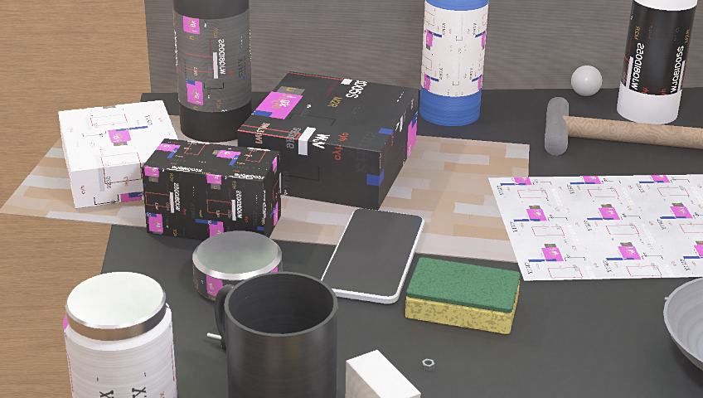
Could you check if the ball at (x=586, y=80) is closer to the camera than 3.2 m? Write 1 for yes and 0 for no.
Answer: 1
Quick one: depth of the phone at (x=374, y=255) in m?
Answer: 1.14 m, roughly.
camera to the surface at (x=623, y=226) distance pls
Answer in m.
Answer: Maybe 1.21 m.
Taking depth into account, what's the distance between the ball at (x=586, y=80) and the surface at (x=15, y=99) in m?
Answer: I'd say 2.19 m.
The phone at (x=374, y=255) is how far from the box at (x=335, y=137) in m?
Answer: Straight line: 0.15 m.
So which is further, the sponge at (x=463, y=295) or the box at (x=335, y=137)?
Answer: The box lies farther out.
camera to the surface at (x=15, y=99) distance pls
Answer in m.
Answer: Roughly 3.27 m from the viewpoint.
